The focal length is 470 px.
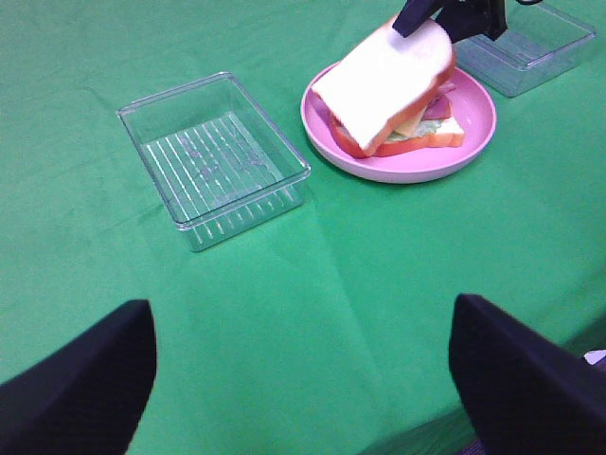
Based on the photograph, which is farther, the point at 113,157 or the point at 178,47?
the point at 178,47

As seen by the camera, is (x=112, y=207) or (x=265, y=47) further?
(x=265, y=47)

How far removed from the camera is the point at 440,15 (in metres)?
0.48

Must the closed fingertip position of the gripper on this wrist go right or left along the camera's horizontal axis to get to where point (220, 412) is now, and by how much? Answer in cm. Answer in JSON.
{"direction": "left", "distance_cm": 5.9}

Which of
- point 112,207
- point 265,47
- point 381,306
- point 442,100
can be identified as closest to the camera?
point 381,306

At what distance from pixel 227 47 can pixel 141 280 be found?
38.0 cm

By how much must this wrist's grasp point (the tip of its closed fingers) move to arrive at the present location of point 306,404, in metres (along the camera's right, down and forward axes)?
(0.004, 0.113, 0.224)

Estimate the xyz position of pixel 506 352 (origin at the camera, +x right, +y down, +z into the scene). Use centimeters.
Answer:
(4.1, 2.9, 9.3)

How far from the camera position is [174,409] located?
1.132 ft

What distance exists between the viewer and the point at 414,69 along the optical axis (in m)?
0.46

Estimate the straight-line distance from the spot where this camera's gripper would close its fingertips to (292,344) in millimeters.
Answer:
265

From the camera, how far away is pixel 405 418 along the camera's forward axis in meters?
0.34

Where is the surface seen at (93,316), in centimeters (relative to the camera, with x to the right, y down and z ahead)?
(-17.5, 9.2, 39.6)

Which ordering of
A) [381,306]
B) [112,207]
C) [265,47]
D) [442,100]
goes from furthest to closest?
[265,47], [442,100], [112,207], [381,306]

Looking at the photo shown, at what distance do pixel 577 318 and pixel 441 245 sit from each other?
11.9 cm

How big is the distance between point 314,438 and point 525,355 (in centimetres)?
27.9

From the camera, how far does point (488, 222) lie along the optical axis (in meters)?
0.45

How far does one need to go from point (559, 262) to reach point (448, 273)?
0.10 m

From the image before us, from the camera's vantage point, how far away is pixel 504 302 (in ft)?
1.29

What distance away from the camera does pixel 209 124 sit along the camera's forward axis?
0.55m

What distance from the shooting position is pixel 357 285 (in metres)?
0.41

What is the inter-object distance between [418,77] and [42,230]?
396 mm

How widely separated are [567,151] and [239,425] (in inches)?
16.94

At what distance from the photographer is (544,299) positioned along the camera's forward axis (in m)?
0.40

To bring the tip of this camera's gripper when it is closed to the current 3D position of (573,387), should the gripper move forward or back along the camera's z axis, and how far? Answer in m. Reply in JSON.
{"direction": "back", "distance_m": 0.045}

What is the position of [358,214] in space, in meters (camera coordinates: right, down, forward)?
(0.056, 0.008, 0.458)

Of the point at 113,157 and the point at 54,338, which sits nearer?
the point at 54,338
